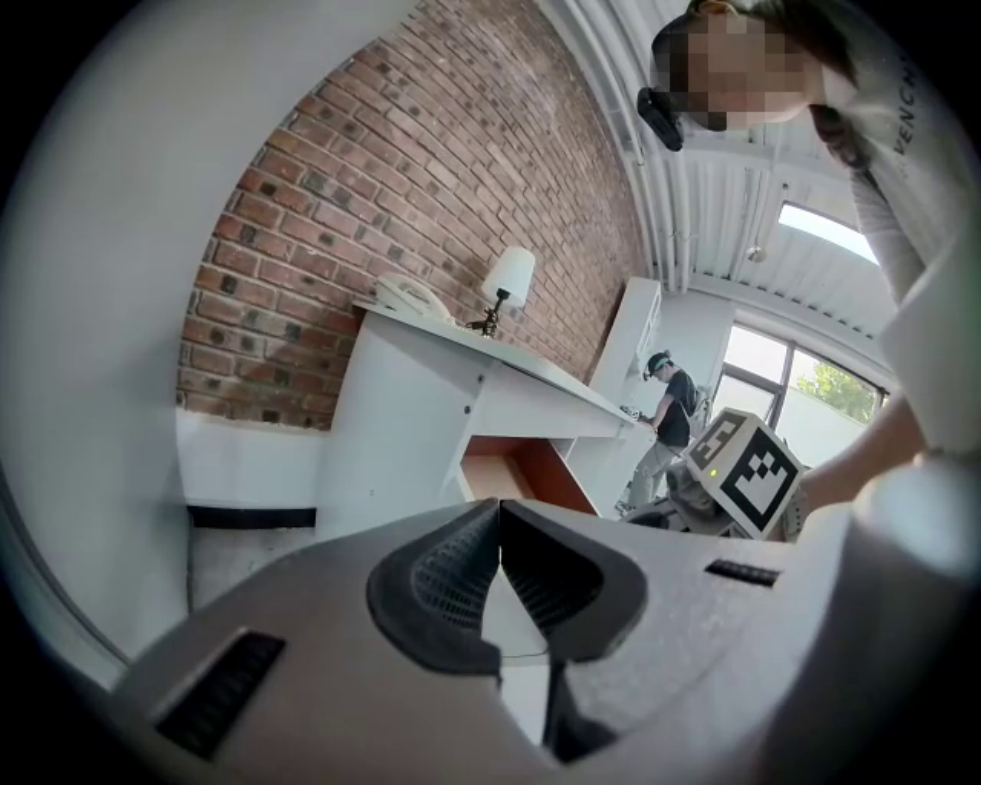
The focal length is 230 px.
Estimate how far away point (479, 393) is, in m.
0.21
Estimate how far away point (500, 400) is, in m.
0.23
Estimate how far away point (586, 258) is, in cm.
123.6
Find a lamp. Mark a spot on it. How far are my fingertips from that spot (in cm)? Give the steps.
Where the fingertips would meet: at (509, 497), depth ≈ 11.0 cm
Lamp: at (509, 282), depth ≈ 69.1 cm
Forward = object depth − fingertip depth = 69.1 − 11.0 = 58.1 cm
Right of the fingertips ≈ 4.2 cm
Down from the fingertips ≈ -39.4 cm
Straight-line distance = √(forward² + right² + down²) = √(58.1² + 4.2² + (-39.4)²) = 70.3 cm
